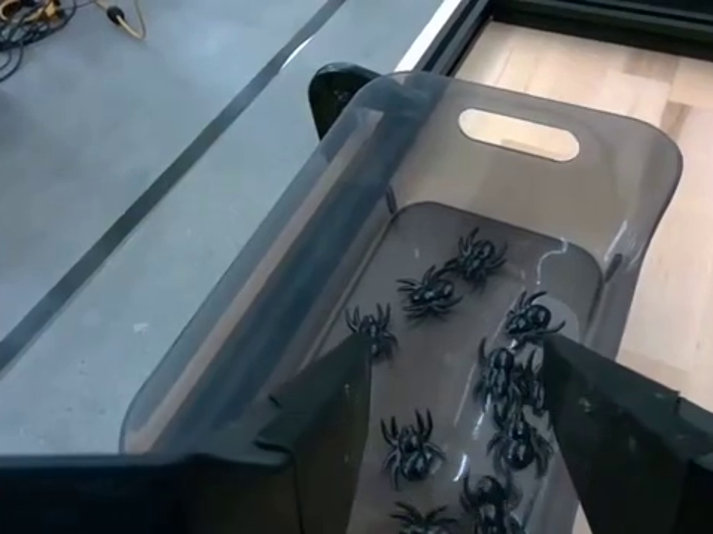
Query: If the robot clears objects from left to right in the image, which does it pick first, the small black plastic spider located at (527, 327) or the tiny black toy spider located at (416, 452)?
Result: The tiny black toy spider
Query: Laying a cloth over one half of the frame, right or left, which half leaves the small black plastic spider located at (527, 327) uncovered?
Result: Left
Query: If y coordinates were measured upward from the bottom edge of the photo, which of the small black plastic spider located at (527, 327) or the tiny black toy spider located at (416, 452) would have the larger y?
Result: The small black plastic spider
